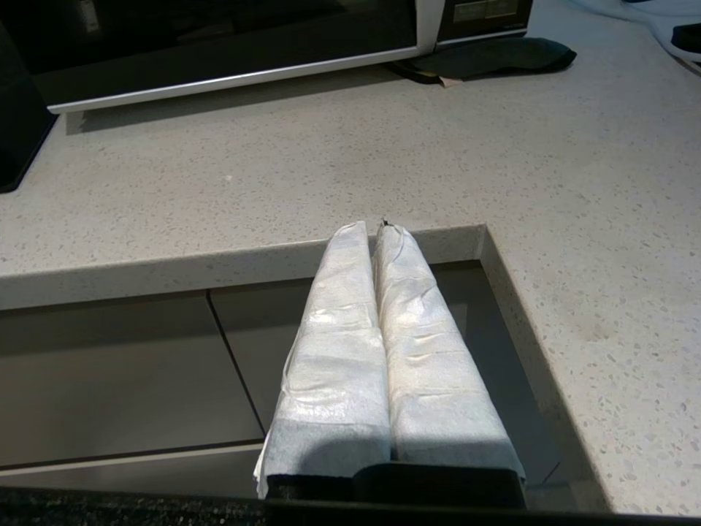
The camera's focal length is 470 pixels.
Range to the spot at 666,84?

That's 41.6 centimetres.

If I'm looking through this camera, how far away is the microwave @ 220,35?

Maybe 41.9 centimetres.

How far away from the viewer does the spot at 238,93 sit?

It's 47.7 centimetres away.

